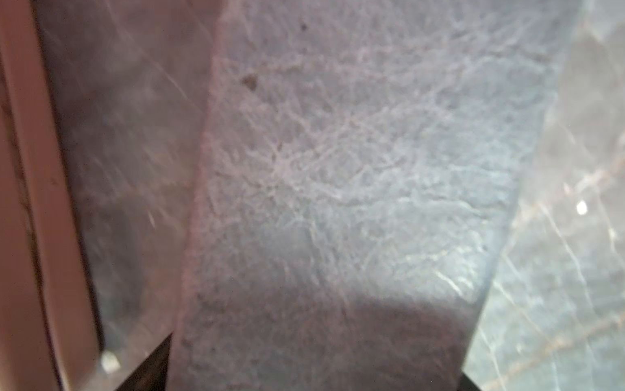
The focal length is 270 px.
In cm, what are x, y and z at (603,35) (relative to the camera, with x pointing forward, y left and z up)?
(8.6, -8.6, 4.5)

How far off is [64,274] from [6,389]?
28 mm

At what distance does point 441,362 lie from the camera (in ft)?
0.202

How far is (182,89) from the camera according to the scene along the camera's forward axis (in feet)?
0.267

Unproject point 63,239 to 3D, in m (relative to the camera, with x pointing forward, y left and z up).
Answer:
(0.081, 0.078, -0.013)

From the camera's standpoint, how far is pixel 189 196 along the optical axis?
8.8 centimetres

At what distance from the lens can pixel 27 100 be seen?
2.82 inches

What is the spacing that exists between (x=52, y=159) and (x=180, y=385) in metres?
0.073

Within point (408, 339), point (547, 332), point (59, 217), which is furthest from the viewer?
point (547, 332)

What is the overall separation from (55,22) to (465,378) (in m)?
0.149

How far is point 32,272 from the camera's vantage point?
71 millimetres

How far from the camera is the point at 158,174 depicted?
86 millimetres

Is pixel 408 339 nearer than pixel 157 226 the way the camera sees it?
Yes

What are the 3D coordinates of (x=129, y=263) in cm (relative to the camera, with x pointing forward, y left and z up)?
(9.1, 6.3, -2.2)

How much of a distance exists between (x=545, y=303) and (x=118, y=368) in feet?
0.504

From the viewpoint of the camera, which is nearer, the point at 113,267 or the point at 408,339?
the point at 408,339

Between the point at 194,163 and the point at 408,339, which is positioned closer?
the point at 408,339

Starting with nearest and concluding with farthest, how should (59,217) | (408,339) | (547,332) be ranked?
(408,339) < (59,217) < (547,332)

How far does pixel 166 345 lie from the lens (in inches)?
3.19

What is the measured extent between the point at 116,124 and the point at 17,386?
70 millimetres

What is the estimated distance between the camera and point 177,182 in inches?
3.41

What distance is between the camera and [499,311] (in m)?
0.101

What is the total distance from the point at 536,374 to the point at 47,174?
0.578ft
